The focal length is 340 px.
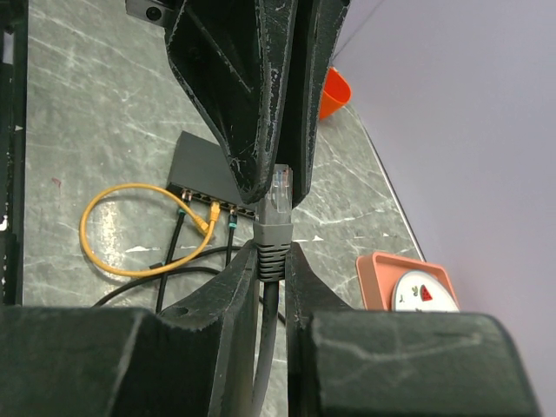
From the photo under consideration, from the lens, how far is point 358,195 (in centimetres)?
73.6

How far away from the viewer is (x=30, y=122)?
421 millimetres

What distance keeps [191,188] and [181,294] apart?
14.6 cm

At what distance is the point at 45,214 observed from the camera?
1.252ft

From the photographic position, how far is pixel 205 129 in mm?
581

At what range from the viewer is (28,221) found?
36.9 cm

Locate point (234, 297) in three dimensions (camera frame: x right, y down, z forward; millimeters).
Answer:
(-12, 22, 84)

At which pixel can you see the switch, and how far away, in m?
[201,164], 0.507 m

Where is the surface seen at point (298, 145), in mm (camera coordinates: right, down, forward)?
(5, -23, 126)

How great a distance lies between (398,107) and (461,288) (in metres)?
0.44

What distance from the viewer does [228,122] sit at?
136 millimetres

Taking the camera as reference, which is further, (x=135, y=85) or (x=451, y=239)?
(x=451, y=239)

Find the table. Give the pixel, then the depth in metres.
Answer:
(79, 130), 0.452 metres

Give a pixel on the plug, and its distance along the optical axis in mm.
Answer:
(280, 184), 128 mm

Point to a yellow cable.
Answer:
(207, 222)

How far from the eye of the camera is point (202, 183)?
491 mm

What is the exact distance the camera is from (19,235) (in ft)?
1.17

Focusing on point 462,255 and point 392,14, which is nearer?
point 462,255

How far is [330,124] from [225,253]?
0.46m

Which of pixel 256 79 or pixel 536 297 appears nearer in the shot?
pixel 256 79

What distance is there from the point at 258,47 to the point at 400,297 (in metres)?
0.57
